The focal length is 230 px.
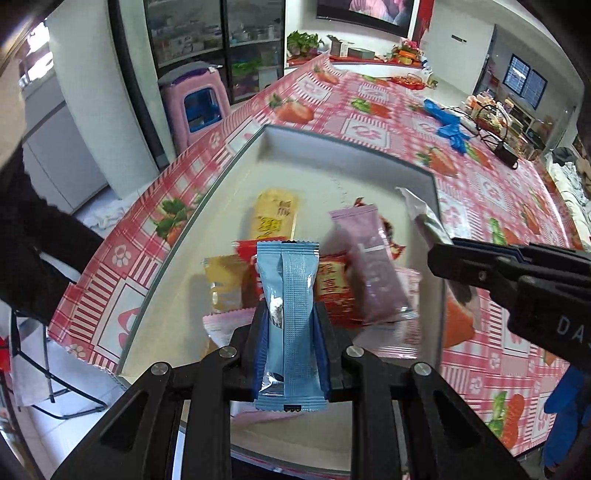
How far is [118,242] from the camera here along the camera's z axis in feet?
0.442

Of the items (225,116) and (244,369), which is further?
(225,116)

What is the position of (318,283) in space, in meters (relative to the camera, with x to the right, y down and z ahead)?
(0.018, 0.020, 0.143)

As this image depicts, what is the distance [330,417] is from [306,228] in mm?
156

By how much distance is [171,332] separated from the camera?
5.88 inches

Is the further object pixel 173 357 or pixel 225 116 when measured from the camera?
pixel 225 116

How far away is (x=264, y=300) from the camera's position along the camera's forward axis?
0.382 ft

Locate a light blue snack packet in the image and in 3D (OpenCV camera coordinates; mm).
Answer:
(290,295), at (0, 23, 118)

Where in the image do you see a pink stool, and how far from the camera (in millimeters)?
[196,100], 945 millimeters

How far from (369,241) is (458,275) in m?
0.070

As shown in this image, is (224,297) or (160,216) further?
(160,216)

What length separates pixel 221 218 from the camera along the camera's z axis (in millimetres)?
201

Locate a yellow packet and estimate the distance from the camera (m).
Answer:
[275, 218], 0.185 m

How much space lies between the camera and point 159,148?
0.891 m

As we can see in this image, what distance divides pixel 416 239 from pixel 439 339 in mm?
107

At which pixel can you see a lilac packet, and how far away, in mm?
(373, 266), 143 mm

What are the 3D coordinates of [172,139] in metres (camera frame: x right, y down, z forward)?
(-0.587, -0.564, 0.921)

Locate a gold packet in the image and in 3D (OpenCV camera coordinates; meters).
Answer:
(225, 284), at (-0.044, 0.023, 0.150)

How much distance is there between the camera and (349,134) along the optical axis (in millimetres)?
291

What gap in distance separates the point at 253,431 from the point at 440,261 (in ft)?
0.529

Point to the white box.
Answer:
(325, 148)

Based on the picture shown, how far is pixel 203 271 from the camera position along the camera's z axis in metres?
0.177

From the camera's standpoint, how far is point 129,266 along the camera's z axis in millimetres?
150
